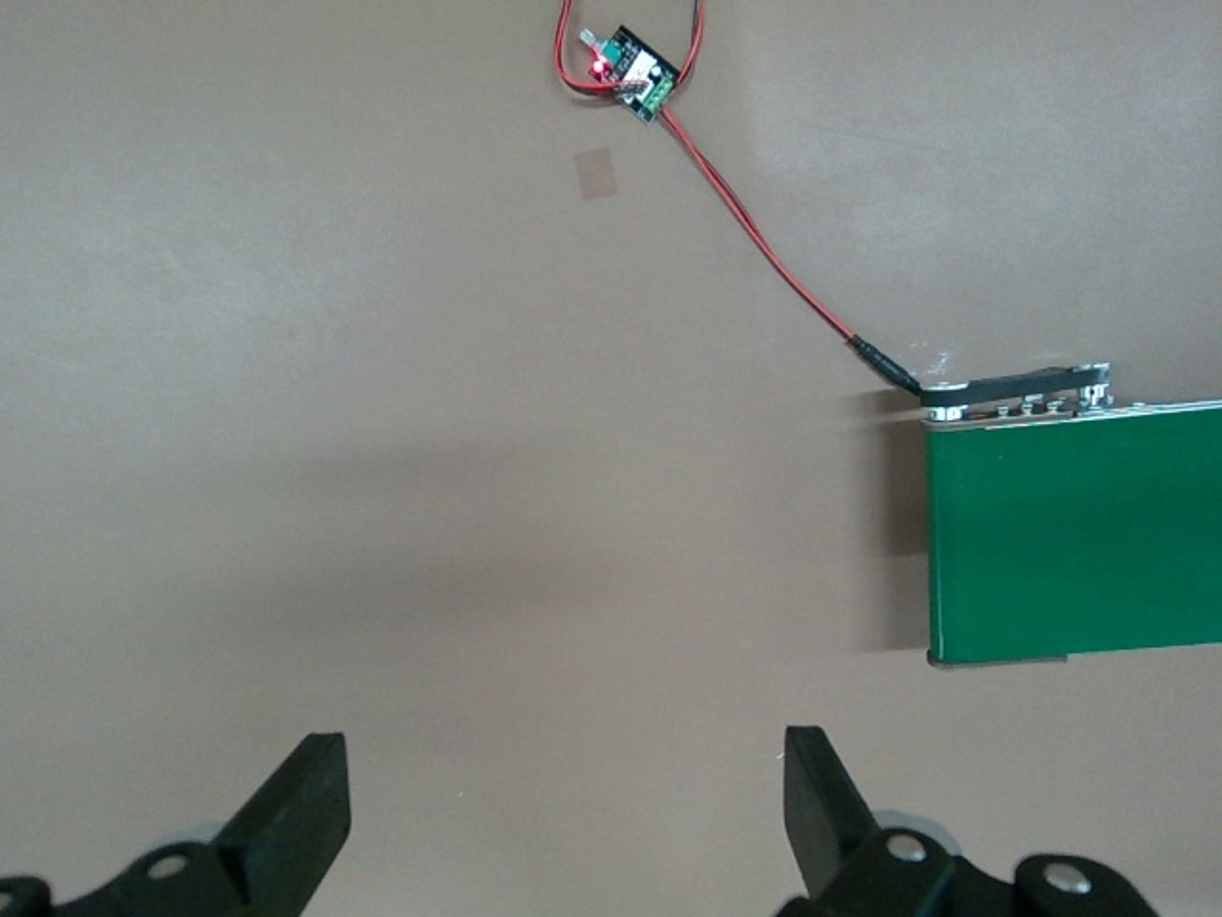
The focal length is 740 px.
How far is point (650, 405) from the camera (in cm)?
50.9
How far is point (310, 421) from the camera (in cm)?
52.3
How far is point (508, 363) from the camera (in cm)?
50.7
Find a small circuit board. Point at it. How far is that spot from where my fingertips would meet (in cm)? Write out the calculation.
Where the fingertips would meet: at (570, 746), depth ≈ 16.4 cm
Small circuit board: at (625, 58), depth ≈ 45.8 cm
Ahead = object depth − fingertip depth = 45.8 − 16.4 = 29.4 cm
Right of the fingertips ≈ 1.6 cm
Down from the fingertips ≈ -31.7 cm
Total distance = √(ahead² + right² + down²) = √(29.4² + 1.6² + (-31.7)²) = 43.3 cm
